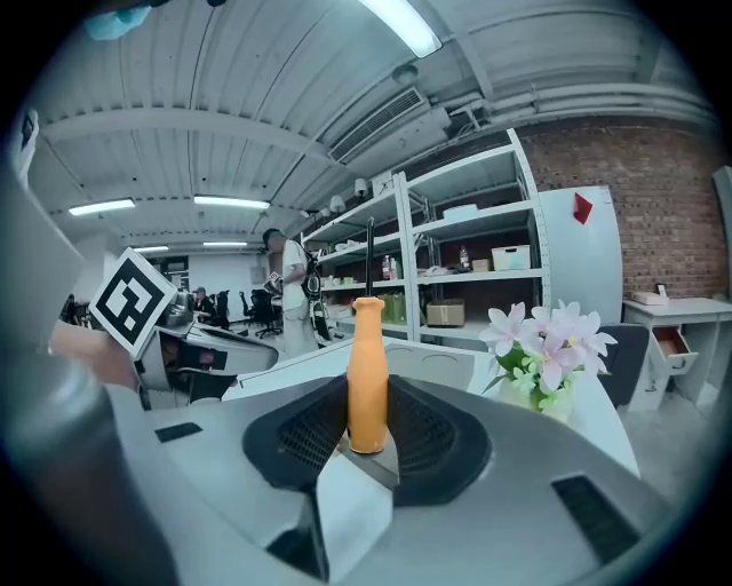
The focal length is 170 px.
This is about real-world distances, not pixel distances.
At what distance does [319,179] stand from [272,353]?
3.185 m

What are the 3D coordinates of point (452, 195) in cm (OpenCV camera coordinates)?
(87.3, -100.4, 153.1)

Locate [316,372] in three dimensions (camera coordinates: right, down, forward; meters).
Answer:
(-0.144, 0.225, 0.453)

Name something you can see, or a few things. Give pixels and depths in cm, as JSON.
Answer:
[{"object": "screwdriver", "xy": [367, 372], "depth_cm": 10.2}]

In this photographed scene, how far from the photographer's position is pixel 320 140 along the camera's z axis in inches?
66.69

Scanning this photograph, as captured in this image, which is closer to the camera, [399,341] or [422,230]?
[399,341]

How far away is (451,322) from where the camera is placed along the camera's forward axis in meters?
1.226

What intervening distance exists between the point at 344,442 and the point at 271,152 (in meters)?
2.838

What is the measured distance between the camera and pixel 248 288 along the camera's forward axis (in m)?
5.015

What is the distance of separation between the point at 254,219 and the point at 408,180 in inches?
147.22

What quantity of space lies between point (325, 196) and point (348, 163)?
1.462m

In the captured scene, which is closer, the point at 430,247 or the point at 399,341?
the point at 399,341

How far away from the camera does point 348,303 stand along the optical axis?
91.45 inches

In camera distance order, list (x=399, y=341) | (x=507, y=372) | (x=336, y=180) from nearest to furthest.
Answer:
1. (x=507, y=372)
2. (x=399, y=341)
3. (x=336, y=180)

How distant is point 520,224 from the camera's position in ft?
3.798

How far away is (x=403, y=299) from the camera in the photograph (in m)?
1.542

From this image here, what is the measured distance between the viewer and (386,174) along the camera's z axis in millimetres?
1532

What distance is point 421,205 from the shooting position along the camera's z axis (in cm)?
178.2
